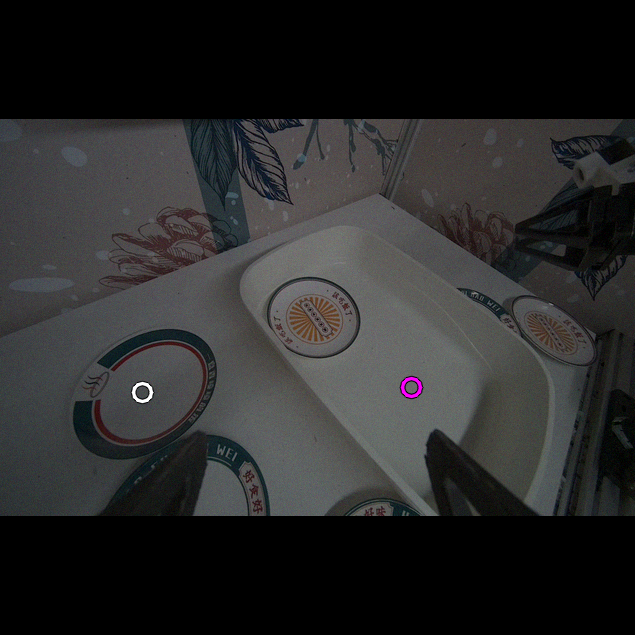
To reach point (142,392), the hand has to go left.
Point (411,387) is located 0.35 m from the end effector's fingertips.
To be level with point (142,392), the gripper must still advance 0.18 m.
